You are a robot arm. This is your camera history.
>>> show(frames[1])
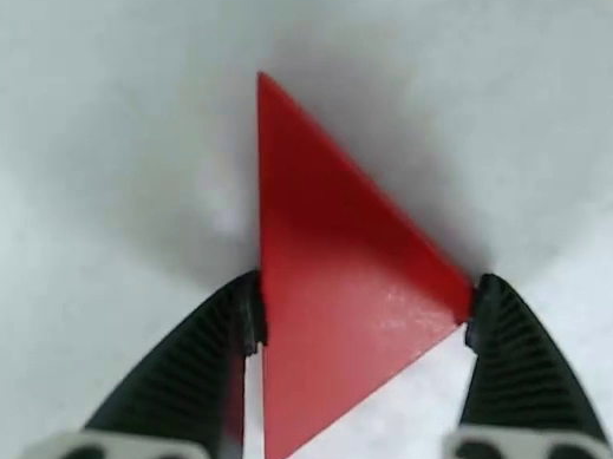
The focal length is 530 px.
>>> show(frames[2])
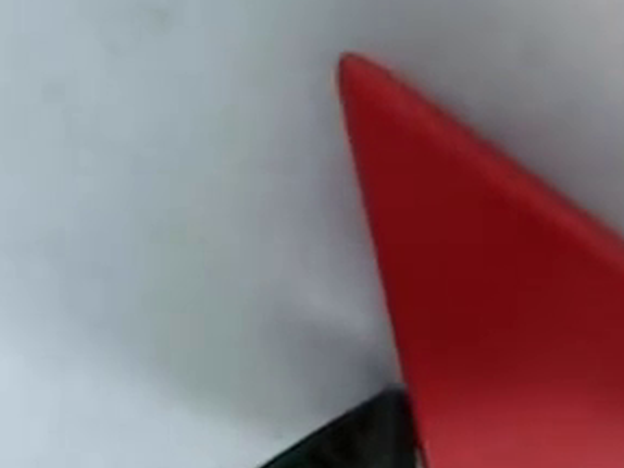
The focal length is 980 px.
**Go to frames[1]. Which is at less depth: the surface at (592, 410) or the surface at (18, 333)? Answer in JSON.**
{"estimate": "surface at (592, 410)"}

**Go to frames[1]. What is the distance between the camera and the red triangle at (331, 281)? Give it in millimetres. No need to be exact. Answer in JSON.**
{"estimate_mm": 121}

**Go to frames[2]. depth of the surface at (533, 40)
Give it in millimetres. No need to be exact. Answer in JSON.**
{"estimate_mm": 112}

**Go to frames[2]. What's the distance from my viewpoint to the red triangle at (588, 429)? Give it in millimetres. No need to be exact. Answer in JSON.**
{"estimate_mm": 119}

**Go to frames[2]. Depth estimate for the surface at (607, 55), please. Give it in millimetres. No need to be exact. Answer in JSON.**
{"estimate_mm": 111}

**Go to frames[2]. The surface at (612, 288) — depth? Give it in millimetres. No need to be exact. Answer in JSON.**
{"estimate_mm": 111}

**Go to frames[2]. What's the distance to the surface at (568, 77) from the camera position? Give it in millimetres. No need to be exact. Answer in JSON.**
{"estimate_mm": 113}

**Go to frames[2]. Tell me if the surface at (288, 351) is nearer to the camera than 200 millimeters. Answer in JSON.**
{"estimate": true}

